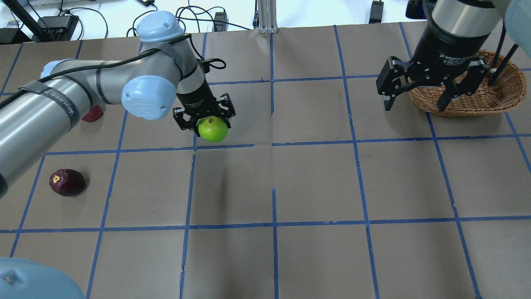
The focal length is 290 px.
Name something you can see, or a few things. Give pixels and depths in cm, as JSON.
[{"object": "black power adapter", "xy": [222, 16], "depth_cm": 120.5}, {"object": "aluminium frame post", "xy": [267, 9], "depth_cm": 97.1}]
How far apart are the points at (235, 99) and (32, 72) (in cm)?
76.7
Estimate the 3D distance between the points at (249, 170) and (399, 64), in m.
0.521
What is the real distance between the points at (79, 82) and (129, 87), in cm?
8.1
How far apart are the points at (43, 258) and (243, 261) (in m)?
0.545
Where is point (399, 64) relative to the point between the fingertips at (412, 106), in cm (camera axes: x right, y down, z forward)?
-6.2, -5.1, -8.3
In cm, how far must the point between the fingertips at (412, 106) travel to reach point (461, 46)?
16.2
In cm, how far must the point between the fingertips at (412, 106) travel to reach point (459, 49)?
16.3
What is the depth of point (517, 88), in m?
0.854
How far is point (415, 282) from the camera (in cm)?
71.2
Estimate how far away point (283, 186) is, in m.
0.830
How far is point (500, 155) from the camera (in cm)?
83.1
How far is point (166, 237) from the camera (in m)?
0.789
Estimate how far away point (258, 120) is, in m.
0.923
